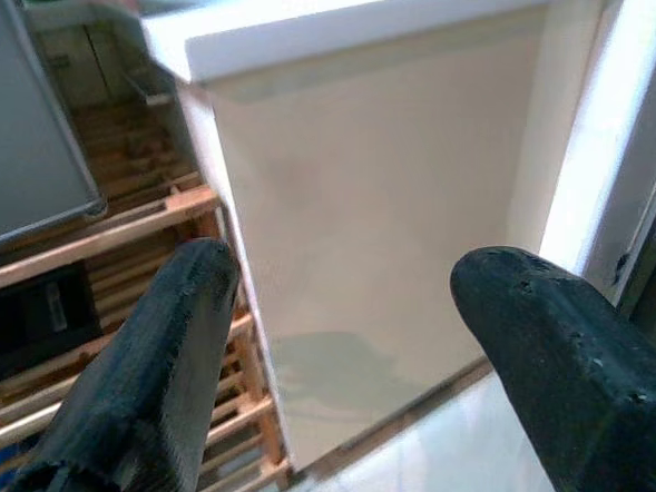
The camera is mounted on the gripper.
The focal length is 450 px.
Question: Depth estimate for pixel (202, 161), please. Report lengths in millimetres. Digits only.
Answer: 467

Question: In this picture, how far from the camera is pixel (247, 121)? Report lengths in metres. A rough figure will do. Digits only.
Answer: 0.39

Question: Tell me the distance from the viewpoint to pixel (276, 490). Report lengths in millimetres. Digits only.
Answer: 842

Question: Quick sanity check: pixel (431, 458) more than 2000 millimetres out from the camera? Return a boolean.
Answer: False

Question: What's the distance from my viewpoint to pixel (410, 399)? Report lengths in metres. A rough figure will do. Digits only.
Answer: 0.81

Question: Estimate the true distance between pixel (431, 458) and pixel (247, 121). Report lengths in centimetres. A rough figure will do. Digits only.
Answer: 79

